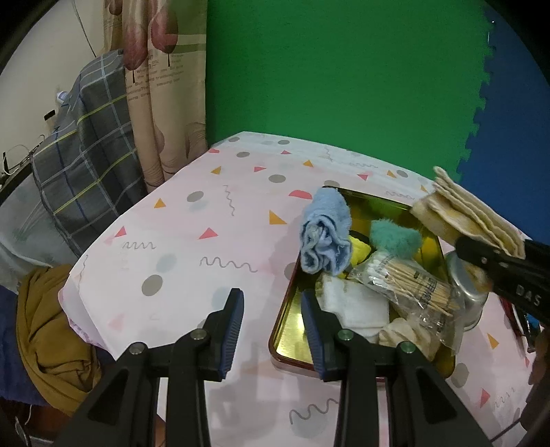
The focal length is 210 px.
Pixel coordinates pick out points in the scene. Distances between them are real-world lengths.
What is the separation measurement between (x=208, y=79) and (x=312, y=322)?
74.3cm

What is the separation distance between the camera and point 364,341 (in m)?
0.07

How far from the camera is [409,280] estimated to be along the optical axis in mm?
163

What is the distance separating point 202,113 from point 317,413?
713 mm

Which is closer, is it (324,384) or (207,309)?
(324,384)

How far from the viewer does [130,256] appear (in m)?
0.26

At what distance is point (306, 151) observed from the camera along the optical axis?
0.48m

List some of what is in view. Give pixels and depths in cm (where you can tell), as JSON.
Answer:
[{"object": "yellow cloth", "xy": [359, 249], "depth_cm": 22.8}, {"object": "rolled blue cloth", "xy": [327, 234], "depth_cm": 18.9}, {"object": "white cloth", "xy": [358, 306], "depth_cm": 18.6}, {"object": "pink patterned tablecloth", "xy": [206, 220], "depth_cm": 30.8}, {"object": "cream cloth", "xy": [406, 334], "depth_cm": 14.3}, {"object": "round metal tin", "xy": [471, 285]}]

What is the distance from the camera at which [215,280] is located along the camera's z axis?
0.23 metres

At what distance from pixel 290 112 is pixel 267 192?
1.002 ft

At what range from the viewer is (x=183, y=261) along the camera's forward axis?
0.25 m

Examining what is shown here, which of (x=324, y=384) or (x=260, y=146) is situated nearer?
(x=324, y=384)

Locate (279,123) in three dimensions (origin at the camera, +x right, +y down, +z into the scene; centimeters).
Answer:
(2.4, -32.1, 53.9)

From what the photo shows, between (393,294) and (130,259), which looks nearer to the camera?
(393,294)

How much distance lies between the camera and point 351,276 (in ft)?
0.62

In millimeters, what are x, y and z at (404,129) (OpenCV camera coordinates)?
(320, -256, 384)

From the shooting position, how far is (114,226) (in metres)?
0.31

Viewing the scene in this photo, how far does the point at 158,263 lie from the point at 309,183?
0.29 metres
